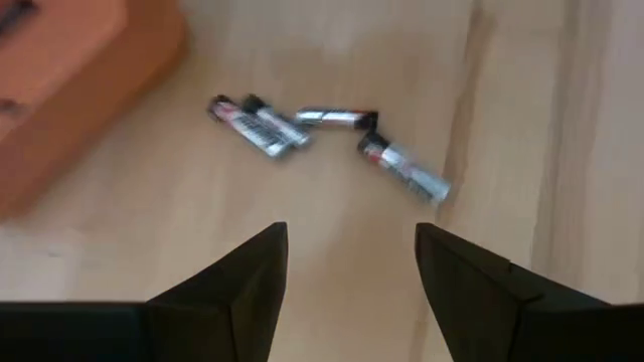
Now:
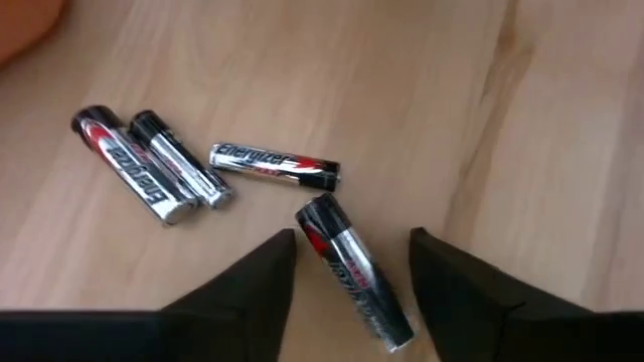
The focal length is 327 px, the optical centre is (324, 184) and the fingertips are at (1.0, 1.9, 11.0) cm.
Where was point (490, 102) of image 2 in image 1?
[469, 65]
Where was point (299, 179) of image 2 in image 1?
[354, 123]
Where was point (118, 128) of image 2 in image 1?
[236, 106]
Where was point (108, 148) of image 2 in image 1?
[235, 118]
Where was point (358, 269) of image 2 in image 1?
[403, 165]
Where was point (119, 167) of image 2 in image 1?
[244, 128]
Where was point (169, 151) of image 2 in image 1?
[270, 115]
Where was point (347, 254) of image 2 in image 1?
[394, 159]
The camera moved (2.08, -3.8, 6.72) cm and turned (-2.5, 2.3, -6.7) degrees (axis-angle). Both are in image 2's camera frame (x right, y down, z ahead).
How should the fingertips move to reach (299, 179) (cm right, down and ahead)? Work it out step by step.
Same point in image 1: (354, 123)
Lens distortion: small
With the camera's turn undone = (354, 123) rotated by (2.5, -2.3, 6.7) degrees = (349, 112)
Parallax in y = 112 - 179 = -67 px
Pixels from centre = 112 - 184 = -72 px
Depth = (focal length · move down - pixels from centre · move ahead) / parallax = (327 · (-3.8) - (-72) · 6.72) / (-67) = (-1242.6 - (-483.84)) / (-67) = -758.76 / (-67) = 11.3 cm
Right of the camera = (x - centre x) · depth / focal length = (299 - 324) · 11.3 / 327 = -0.9 cm
Down from the camera = (y - centre y) · depth / focal length = (179 - 184) · 11.3 / 327 = -0.2 cm
From the fingertips = (right, down, depth) - fingertips = (-0.9, -0.2, 11.3) - (1.0, 1.9, 11.0) = (-1.9, -2.1, 0.3) cm
Between the fingers? no
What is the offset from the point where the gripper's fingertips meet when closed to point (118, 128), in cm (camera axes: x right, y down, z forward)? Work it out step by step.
Same point in image 1: (236, 106)
Lens distortion: small
With the camera's turn undone = (236, 106) rotated by (2.5, -2.3, 6.7) degrees = (231, 79)
Parallax in x = 231 - 118 = 113 px
Pixels from centre = 231 - 324 = -93 px
Depth = (focal length · move right - pixels from centre · move ahead) / parallax = (327 · 2.08 - (-93) · 6.72) / 113 = (680.16 - (-624.96)) / 113 = 1305.12 / 113 = 11.5 cm
Right of the camera ≈ -7.4 cm
Down from the camera ≈ -2.0 cm
From the fingertips = (right, down, depth) - fingertips = (-7.4, -2.0, 11.5) - (1.0, 1.9, 11.0) = (-8.4, -3.9, 0.5) cm
Between the fingers? no
